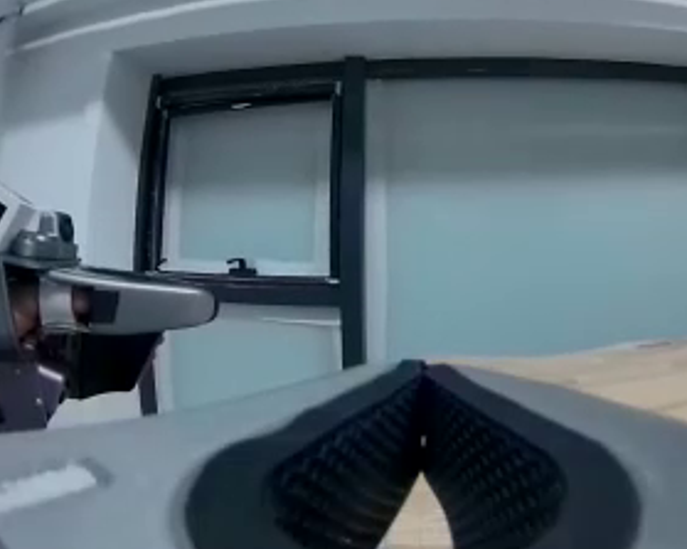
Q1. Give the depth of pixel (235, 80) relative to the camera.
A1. 4.8 feet.

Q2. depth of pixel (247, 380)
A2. 5.3 feet.

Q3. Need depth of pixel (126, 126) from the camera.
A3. 4.7 feet.

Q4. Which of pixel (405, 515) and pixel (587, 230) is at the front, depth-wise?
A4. Pixel (405, 515).

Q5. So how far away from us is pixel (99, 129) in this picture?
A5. 4.2 feet.

